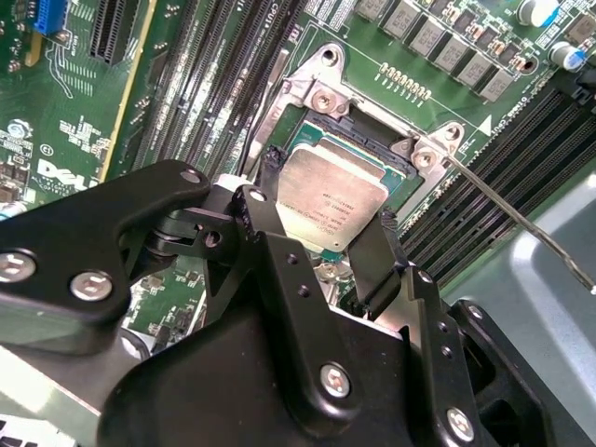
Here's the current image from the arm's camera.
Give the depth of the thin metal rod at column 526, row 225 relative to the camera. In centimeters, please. 10.7 cm.
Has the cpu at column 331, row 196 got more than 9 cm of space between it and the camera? Yes.
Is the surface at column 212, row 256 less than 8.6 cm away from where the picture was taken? No.
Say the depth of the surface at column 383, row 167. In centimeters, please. 14.3 cm.
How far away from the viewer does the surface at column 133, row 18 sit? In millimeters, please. 121 mm.
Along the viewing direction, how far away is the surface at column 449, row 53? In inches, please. 4.8 in.
